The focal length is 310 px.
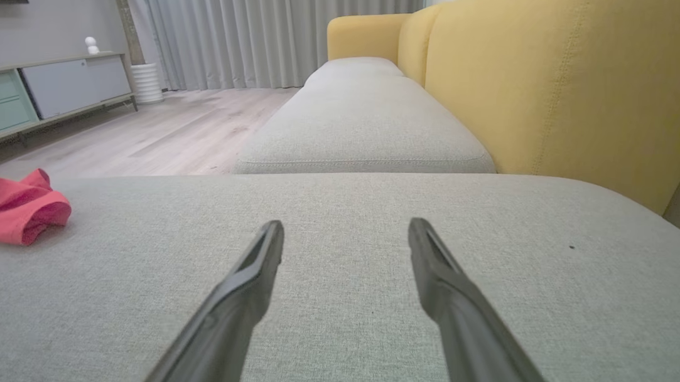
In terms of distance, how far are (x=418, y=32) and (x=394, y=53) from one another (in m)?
0.935

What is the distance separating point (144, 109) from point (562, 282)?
10.892 ft

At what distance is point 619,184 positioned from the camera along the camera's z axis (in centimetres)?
54.6

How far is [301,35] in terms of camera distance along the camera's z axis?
10.982 feet

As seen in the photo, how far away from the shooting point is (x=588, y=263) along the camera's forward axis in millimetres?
259

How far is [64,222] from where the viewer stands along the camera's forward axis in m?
0.323

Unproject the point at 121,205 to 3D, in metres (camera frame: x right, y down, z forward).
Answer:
(-0.267, 0.018, 0.374)

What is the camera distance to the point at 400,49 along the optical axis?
2.321 m

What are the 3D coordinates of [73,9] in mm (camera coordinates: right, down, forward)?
(-2092, -1427, 2389)

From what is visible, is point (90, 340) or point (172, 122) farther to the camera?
point (172, 122)

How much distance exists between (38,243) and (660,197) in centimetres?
94.7

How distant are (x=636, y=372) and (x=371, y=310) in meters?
0.166

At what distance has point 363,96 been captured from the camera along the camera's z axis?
0.986 m

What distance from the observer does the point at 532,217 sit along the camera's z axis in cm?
32.6

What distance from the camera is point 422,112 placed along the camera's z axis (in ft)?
2.657

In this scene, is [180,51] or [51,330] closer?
[51,330]

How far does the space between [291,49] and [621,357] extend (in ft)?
12.043

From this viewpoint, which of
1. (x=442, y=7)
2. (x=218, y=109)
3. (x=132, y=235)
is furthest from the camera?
(x=218, y=109)

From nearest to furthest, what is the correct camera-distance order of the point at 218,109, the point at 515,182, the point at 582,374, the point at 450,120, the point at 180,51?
the point at 582,374 → the point at 515,182 → the point at 450,120 → the point at 218,109 → the point at 180,51

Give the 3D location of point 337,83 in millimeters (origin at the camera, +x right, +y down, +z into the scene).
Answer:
(-10, -438, 1275)

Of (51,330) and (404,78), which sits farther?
(404,78)

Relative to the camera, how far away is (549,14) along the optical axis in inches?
20.05

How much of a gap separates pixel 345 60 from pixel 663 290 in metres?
2.386
